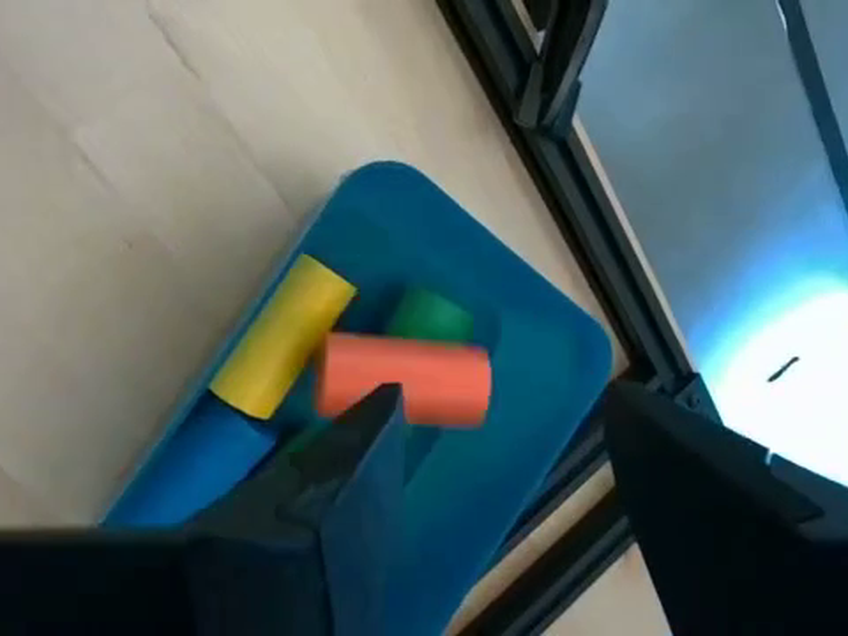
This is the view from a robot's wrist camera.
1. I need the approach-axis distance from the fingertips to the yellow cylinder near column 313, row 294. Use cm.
approx. 9.9 cm
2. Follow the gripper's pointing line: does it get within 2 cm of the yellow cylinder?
no
